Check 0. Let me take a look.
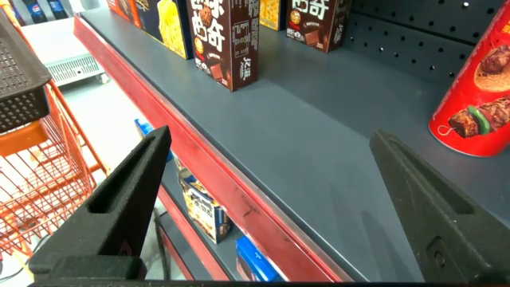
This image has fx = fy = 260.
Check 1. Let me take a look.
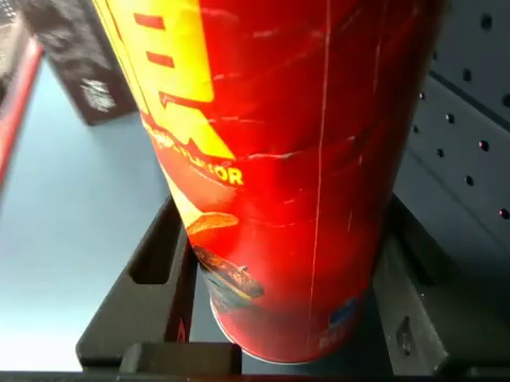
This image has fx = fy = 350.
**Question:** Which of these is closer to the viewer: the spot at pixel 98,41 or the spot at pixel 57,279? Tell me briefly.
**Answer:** That would be the spot at pixel 57,279.

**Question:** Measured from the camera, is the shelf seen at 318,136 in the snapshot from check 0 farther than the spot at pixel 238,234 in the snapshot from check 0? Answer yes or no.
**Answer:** No

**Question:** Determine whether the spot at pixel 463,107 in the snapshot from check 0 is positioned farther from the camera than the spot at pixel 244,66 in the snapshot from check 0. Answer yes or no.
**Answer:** No

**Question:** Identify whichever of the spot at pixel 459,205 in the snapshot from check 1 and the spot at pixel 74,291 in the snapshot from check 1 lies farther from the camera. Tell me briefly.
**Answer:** The spot at pixel 74,291 in the snapshot from check 1, by depth.

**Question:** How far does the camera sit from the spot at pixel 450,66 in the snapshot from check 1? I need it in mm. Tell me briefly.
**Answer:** It's 151 mm away.

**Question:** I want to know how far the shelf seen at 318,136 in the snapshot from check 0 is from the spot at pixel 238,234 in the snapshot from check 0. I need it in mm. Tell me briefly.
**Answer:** That's roughly 405 mm.

